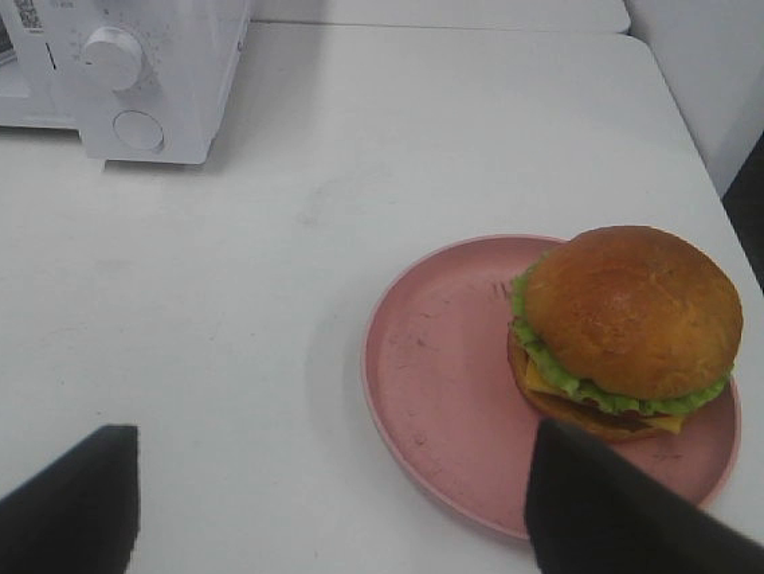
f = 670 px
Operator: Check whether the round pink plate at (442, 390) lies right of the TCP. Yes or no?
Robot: yes
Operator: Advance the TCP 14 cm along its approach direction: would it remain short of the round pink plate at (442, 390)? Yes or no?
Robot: yes
